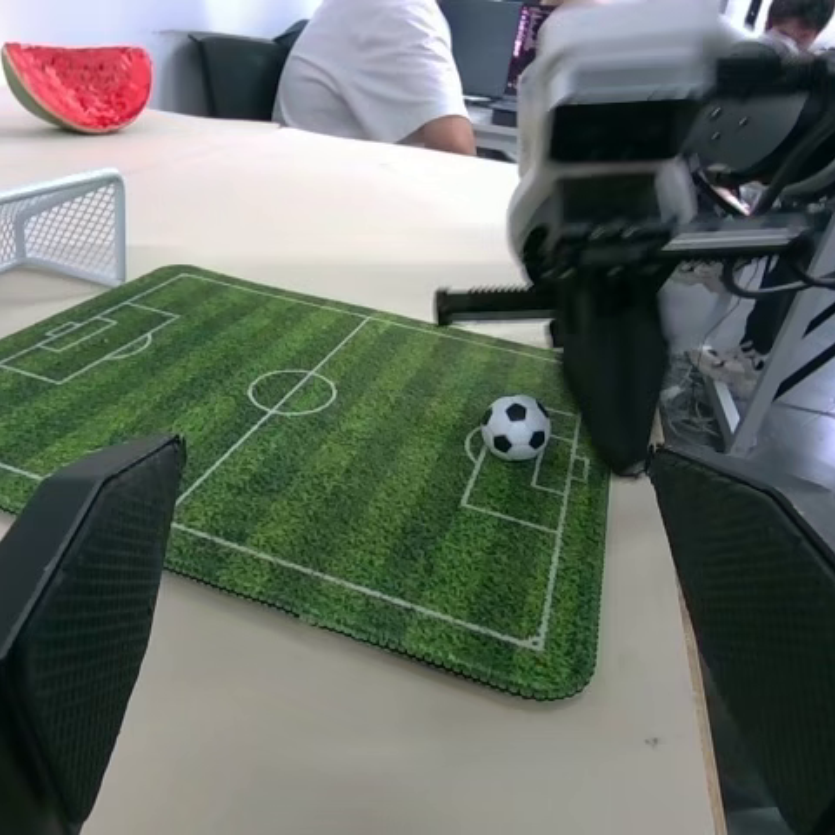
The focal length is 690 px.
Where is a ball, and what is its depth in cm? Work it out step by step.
Location: (517, 421)
Endpoints: (480, 427), (550, 427)
Apparent span = 550 - 480 = 70 px
Real span ≈ 2.4 cm
Distance from the camera = focal length · real span / apparent span = 690 · 2.4 / 70 = 23.7 cm
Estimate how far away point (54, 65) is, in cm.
63.6
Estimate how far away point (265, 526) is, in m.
0.198
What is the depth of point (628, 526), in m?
0.219
